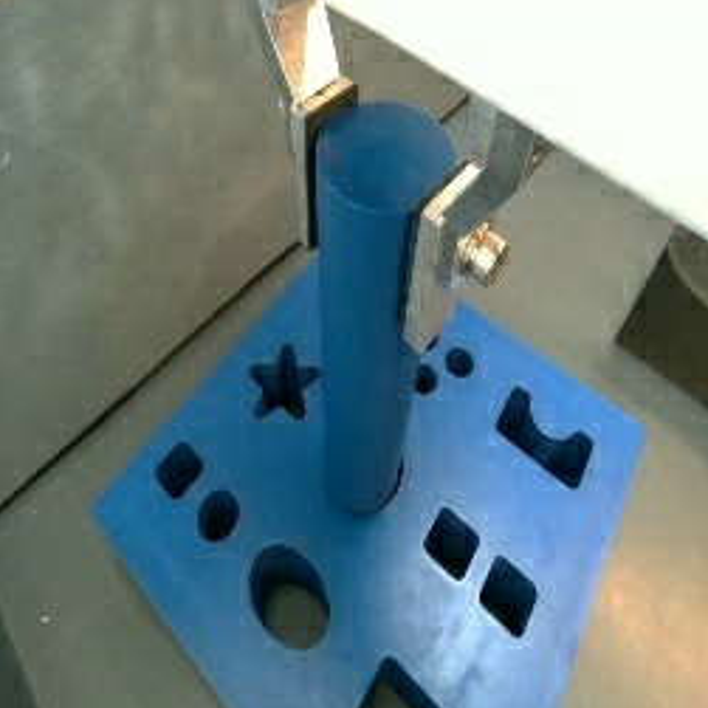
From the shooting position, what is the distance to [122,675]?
238mm

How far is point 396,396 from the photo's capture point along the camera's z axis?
165 mm

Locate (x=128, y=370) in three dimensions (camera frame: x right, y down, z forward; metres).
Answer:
(-0.167, 0.009, 0.321)

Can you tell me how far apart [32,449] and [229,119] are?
23.7 cm

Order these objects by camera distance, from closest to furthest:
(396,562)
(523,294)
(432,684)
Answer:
(432,684) → (396,562) → (523,294)

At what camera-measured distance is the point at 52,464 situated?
300 mm

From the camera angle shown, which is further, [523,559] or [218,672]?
[523,559]

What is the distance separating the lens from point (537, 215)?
0.43m

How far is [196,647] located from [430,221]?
18.2 cm

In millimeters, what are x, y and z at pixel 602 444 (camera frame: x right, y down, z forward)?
(143, 39, 256)

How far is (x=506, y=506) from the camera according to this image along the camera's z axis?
0.24 meters

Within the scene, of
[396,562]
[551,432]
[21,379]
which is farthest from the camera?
[21,379]

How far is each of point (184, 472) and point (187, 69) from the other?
23.7 cm

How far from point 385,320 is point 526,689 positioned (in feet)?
0.49

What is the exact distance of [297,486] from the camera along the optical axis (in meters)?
0.24

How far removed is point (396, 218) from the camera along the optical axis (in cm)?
11.6

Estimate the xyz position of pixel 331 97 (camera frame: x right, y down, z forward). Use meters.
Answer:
(-0.007, -0.057, 0.132)

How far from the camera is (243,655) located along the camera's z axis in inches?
7.93

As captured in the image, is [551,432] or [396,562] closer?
[396,562]

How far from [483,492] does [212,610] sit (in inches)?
5.78

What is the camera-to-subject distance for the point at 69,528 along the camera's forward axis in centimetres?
27.8

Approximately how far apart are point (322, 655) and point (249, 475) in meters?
0.08

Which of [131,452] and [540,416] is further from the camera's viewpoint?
[131,452]
